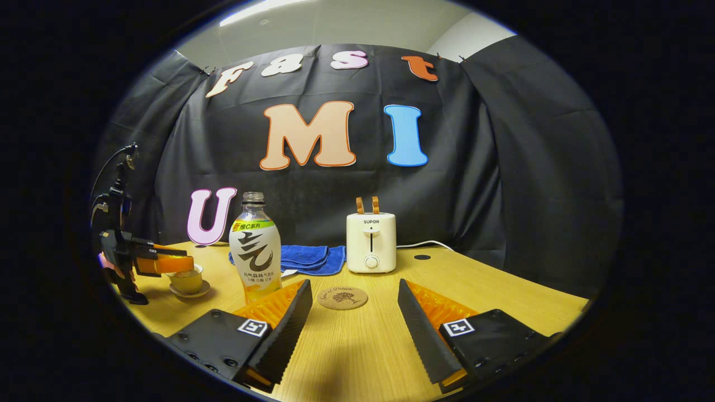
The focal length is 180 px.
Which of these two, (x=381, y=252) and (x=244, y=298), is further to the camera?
(x=381, y=252)

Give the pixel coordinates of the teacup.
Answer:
(187,282)

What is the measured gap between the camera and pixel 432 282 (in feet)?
1.355

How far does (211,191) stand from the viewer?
0.746m

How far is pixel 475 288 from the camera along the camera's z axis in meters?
0.330

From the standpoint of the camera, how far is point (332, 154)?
2.523 ft

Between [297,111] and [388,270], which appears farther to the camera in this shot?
[297,111]

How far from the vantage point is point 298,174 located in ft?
2.516

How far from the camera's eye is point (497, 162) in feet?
2.397

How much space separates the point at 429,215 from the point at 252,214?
768 mm

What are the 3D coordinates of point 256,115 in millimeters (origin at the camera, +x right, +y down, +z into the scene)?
(-542, -545, 734)

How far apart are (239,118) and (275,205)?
61.9 cm

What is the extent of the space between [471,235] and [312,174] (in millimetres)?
858

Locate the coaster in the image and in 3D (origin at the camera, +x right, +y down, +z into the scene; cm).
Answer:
[342, 297], at (-3.3, 22.9, 34.4)

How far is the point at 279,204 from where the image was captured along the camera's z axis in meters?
0.780

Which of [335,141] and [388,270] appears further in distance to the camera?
[335,141]

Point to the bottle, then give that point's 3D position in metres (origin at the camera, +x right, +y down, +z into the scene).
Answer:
[254,251], at (-0.129, 0.066, 0.193)

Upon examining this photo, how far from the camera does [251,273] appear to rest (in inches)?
7.50

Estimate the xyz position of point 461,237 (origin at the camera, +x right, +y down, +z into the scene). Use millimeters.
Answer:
(528, 187, 798)

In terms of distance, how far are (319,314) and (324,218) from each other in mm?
568
